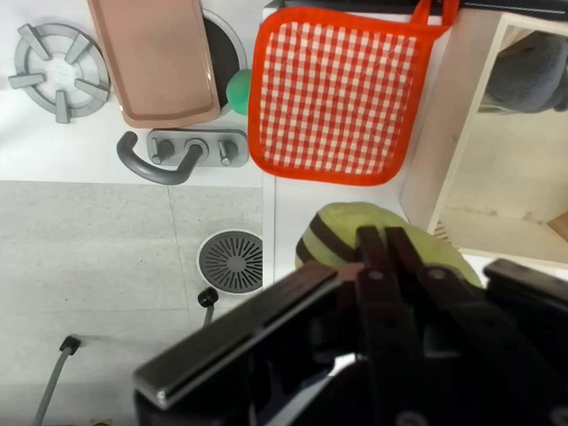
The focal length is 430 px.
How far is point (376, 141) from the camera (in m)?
0.289
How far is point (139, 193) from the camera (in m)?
1.230
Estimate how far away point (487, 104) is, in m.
0.253
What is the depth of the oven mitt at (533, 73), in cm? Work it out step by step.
Physical span ~ 4.1 cm
Edges: (524, 112), (543, 33)
Span in pixels = sqrt((543 - 524)**2 + (112 - 33)**2) = 81 px
Depth = focal length * physical span / span in pixels = 430 * 4.1 / 81 = 21.8 cm
